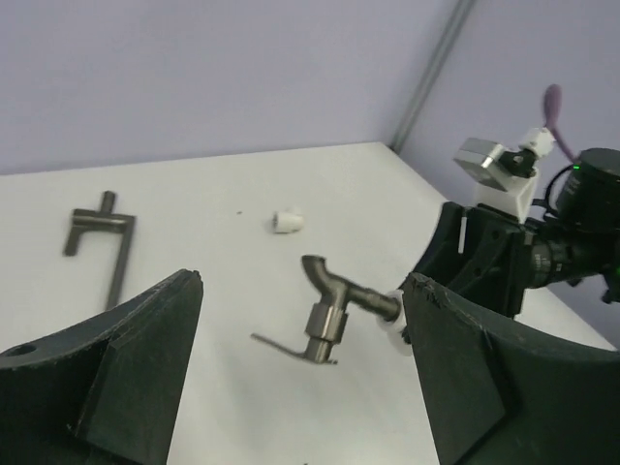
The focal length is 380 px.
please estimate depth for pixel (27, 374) About 5.8 cm.
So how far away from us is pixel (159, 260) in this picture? About 55.1 cm.
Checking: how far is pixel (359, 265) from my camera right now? About 66.0 cm.
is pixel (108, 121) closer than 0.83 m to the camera Yes.
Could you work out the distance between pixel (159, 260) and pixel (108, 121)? About 26.1 cm.
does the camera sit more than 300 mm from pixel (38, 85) Yes.
